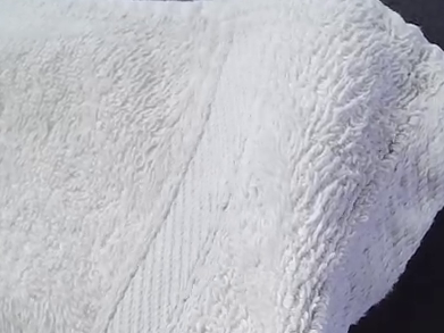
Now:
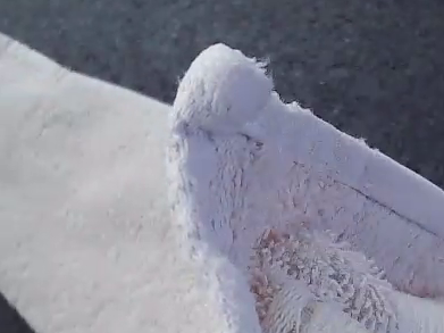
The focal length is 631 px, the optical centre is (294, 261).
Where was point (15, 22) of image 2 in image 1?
out of view
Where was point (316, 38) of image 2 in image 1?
out of view
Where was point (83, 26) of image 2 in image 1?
out of view
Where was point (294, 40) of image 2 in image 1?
out of view
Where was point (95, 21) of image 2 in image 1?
out of view
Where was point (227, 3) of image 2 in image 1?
out of view
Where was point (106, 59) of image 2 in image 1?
out of view
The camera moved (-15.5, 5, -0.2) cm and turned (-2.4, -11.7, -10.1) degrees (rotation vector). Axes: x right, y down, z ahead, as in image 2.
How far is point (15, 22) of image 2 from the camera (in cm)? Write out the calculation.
Match in image 1: out of view, so can't triangulate
Depth by eye ~ 31.4 cm
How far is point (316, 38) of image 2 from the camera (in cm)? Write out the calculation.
Match in image 1: out of view, so can't triangulate
Depth by eye ~ 23.6 cm
